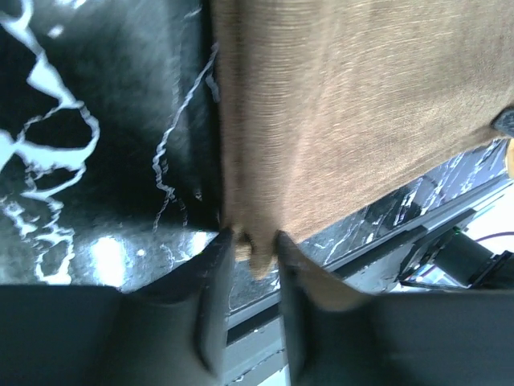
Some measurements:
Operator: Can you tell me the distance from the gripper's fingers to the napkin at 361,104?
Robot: 0.08 m.
